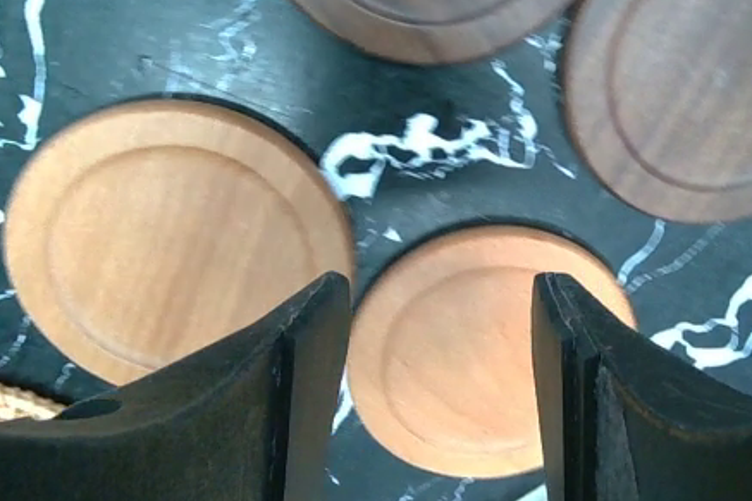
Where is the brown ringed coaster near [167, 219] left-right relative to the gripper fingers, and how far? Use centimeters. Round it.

Left by 7 cm

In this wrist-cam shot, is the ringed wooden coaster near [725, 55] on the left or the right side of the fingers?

Right

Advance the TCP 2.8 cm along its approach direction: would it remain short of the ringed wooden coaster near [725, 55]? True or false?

True

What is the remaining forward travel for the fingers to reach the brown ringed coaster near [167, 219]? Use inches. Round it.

1 in

